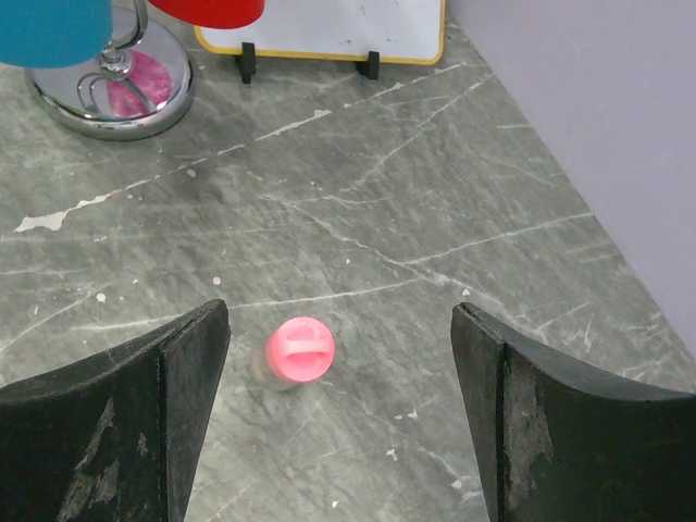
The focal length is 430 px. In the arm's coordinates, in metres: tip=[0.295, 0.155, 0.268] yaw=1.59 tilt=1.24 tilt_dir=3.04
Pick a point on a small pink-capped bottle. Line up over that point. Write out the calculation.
Small pink-capped bottle: at (298, 352)
Going straight down, the gripper lands at: (283, 351)
Offset right in the image ≈ 0.009 m
Offset up in the image ≈ -0.001 m
Image right, in the arm's axes = (cos(yaw), sin(yaw)) = (cos(1.59), sin(1.59)) = (-0.019, 1.000)
Image up, in the arm's axes = (-sin(yaw), cos(yaw)) = (-1.000, -0.019)
Move = offset right × image right + offset up × image up = 0.009 × (-0.019, 1.000) + (-0.001) × (-1.000, -0.019) = (0.001, 0.009) m
Target = tip + move = (0.295, 0.155) + (0.001, 0.009) = (0.296, 0.164) m
Distance to move = √(0.001² + 0.009²) = 0.009 m
Lined up before moving (within 0.02 m)? 0.009 < 0.02, so yes
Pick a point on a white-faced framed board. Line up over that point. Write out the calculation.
White-faced framed board: at (320, 29)
Going straight down, the gripper lands at: (283, 351)
Offset right in the image ≈ 0.033 m
Offset up in the image ≈ 0.365 m
Image right, in the arm's axes = (cos(yaw), sin(yaw)) = (cos(1.59), sin(1.59)) = (-0.019, 1.000)
Image up, in the arm's axes = (-sin(yaw), cos(yaw)) = (-1.000, -0.019)
Move = offset right × image right + offset up × image up = 0.033 × (-0.019, 1.000) + 0.365 × (-1.000, -0.019) = (-0.366, 0.026) m
Target = tip + move = (0.295, 0.155) + (-0.366, 0.026) = (-0.071, 0.181) m
Distance to move = √((-0.366)² + 0.026²) = 0.367 m
Lined up before moving (within 0.02 m)? 0.367 ≥ 0.02, so no
